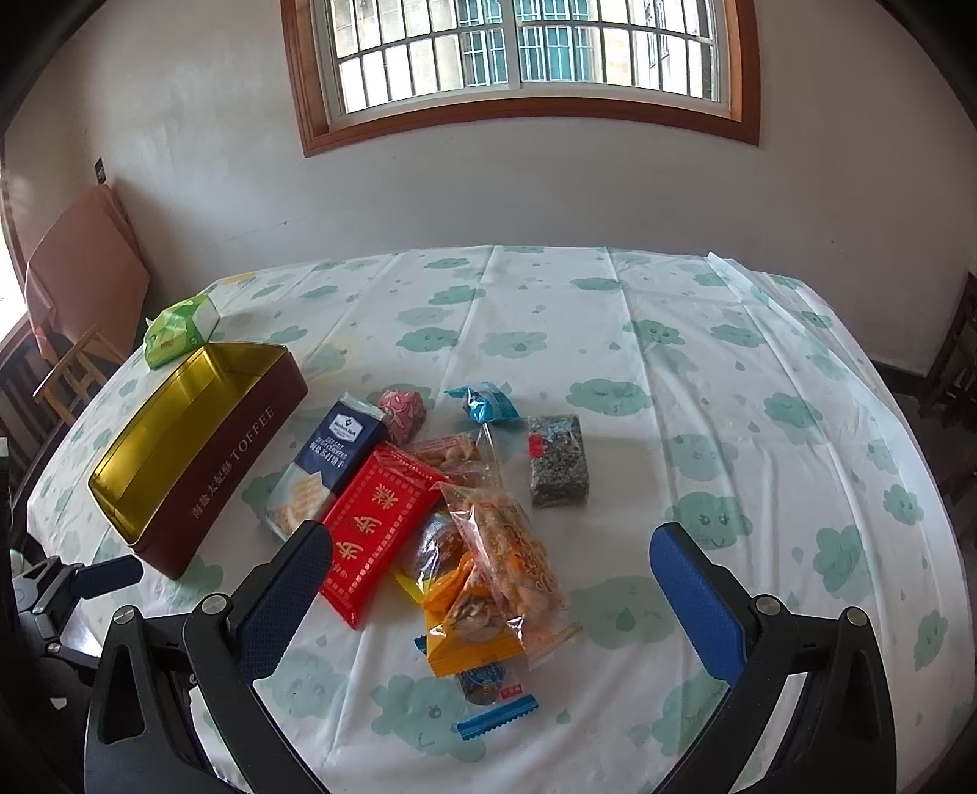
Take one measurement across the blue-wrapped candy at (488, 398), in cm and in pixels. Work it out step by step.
Real size ≈ 3.2 cm
Opposite edges: (469, 417), (499, 388)
Apparent size = √((499 − 469)² + (417 − 388)²) = 42 px
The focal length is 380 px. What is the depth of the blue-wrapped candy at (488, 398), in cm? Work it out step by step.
Depth = focal length × real size / apparent size = 380 × 3.2 / 42 = 29.0 cm
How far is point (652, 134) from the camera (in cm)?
82.8
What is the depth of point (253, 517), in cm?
24.6
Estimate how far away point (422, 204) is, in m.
1.135
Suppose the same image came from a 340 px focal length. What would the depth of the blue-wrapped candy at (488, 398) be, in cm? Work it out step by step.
Depth = focal length × real size / apparent size = 340 × 3.2 / 42 = 25.9 cm
